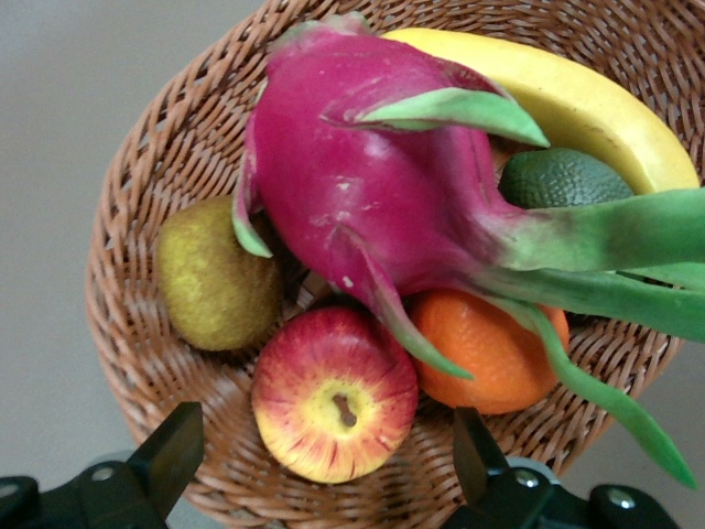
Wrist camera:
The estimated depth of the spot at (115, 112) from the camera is 25 cm.
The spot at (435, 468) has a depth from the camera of 19 cm.
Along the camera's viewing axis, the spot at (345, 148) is 14 cm out.
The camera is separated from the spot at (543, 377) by 17 cm.
